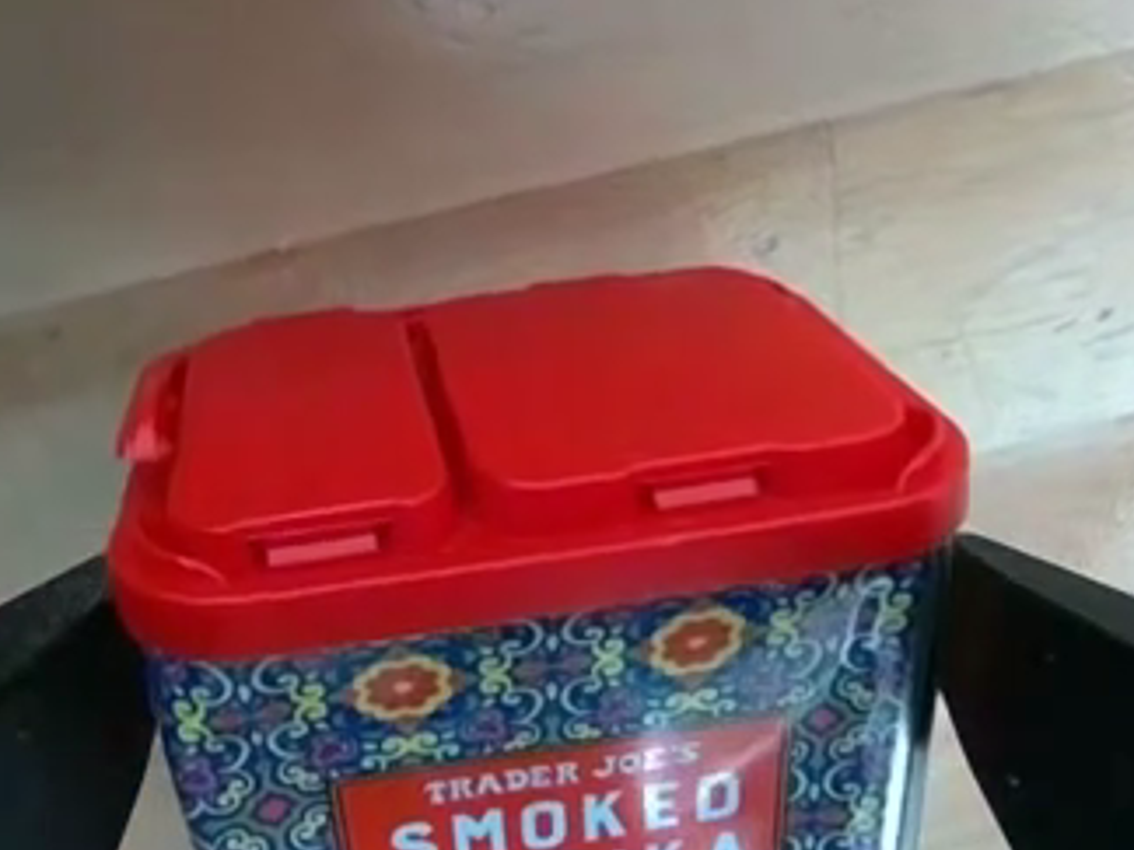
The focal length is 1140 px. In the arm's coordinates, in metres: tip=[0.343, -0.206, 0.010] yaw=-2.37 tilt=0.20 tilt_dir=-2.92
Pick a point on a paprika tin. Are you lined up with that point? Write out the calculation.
Paprika tin: at (537, 617)
Where the gripper would land: (552, 581)
Error right in the picture: about -0.007 m
Error up in the picture: about 0.013 m (measured parallel to the ground, though from here the point appears below the landing spot)
Picture right, in the arm's axes = (cos(yaw), sin(yaw)) = (cos(-2.37), sin(-2.37)) = (-0.717, -0.697)
Picture up, in the arm's axes = (-sin(yaw), cos(yaw)) = (0.697, -0.717)
Move = error right * picture right + error up * picture up = -0.007 * (-0.717, -0.697) + 0.013 * (0.697, -0.717) = (0.014, -0.004) m
Target = tip + move = (0.343, -0.206) + (0.014, -0.004) = (0.357, -0.210) m
Distance to move = sqrt(0.014^2 + (-0.004)^2) = 0.015 m
Lined up (within 0.02 m)? 0.015 < 0.02, so yes
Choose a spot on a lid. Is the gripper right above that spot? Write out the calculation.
Lid: at (523, 445)
Where the gripper would land: (552, 581)
Error right in the picture: about -0.006 m
Error up in the picture: about 0.023 m
Picture right, in the arm's axes = (cos(yaw), sin(yaw)) = (cos(-2.37), sin(-2.37)) = (-0.717, -0.697)
Picture up, in the arm's axes = (-sin(yaw), cos(yaw)) = (0.697, -0.717)
Move = error right * picture right + error up * picture up = -0.006 * (-0.717, -0.697) + 0.023 * (0.697, -0.717) = (0.020, -0.012) m
Target = tip + move = (0.343, -0.206) + (0.020, -0.012) = (0.363, -0.218) m
Distance to move = sqrt(0.020^2 + (-0.012)^2) = 0.023 m
Lined up (within 0.02 m)? 0.023 >= 0.02, so no
